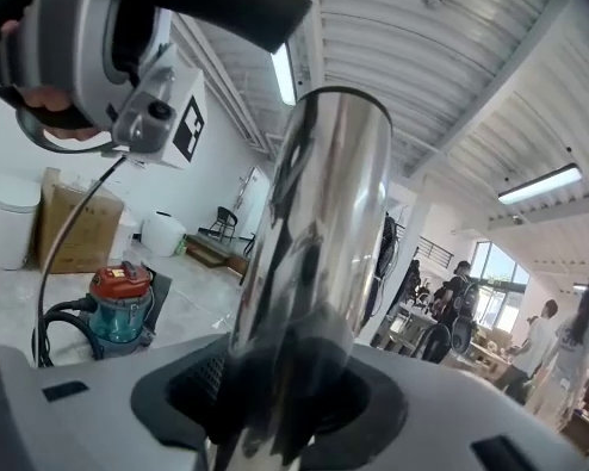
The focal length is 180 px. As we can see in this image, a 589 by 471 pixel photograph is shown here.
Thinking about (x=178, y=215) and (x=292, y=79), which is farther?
(x=178, y=215)

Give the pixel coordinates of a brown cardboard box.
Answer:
(93, 239)

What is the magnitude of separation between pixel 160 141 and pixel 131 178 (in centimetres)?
251.5

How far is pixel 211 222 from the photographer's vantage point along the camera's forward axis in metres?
3.712

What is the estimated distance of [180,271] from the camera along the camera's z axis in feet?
6.304

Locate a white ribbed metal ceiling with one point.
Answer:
(444, 33)

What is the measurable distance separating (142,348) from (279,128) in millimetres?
3780

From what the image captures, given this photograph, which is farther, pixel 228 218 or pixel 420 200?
pixel 228 218

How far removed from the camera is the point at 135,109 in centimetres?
8.0

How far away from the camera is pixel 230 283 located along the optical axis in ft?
7.876

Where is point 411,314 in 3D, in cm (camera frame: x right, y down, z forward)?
(187.2, 119.2, 249.1)

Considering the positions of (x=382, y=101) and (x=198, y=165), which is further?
(x=198, y=165)

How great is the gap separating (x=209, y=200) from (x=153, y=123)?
369.7cm

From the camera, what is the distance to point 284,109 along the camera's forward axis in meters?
2.521

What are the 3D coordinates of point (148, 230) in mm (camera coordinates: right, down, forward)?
(-1958, -87, 1962)

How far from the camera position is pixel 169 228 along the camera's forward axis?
199.3 cm

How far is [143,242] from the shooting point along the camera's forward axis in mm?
1974

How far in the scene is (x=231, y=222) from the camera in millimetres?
3917

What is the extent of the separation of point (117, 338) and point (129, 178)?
6.563 feet
